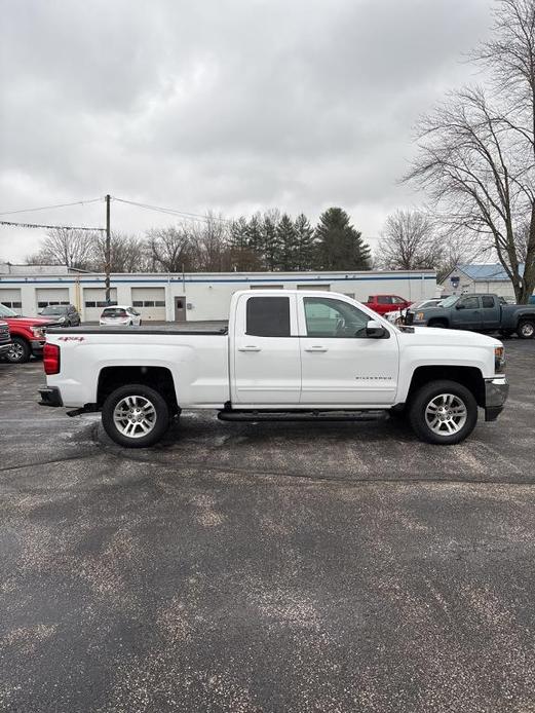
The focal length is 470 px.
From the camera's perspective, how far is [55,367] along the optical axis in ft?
18.2

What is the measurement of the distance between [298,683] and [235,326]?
4023 mm

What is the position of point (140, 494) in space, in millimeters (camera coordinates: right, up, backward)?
(-1175, -1275, -4363)

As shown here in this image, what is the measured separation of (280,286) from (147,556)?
38404 millimetres

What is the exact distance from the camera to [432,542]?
3447mm

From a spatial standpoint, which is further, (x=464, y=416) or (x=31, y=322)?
(x=31, y=322)

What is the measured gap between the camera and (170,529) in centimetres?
368

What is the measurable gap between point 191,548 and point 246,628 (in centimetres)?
96

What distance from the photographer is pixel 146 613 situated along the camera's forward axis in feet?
8.82

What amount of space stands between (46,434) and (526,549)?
5.94 m

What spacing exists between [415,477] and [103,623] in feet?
10.6

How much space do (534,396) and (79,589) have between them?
29.5ft

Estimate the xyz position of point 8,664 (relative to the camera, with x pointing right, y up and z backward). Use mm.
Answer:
(-1257, -1494, -2297)

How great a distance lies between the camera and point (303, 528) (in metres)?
3.68

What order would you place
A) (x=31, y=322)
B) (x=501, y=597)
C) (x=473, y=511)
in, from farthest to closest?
1. (x=31, y=322)
2. (x=473, y=511)
3. (x=501, y=597)

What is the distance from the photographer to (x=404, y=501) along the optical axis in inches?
164

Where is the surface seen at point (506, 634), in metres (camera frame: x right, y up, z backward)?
(1.25, -1.45, -2.47)

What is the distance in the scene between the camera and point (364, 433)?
21.1 ft

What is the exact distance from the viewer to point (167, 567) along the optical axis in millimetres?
3154

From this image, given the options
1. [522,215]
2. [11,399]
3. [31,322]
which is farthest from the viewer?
[522,215]

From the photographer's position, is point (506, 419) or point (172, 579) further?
point (506, 419)

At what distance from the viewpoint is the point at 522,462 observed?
5246 mm

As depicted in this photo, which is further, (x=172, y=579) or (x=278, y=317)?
(x=278, y=317)
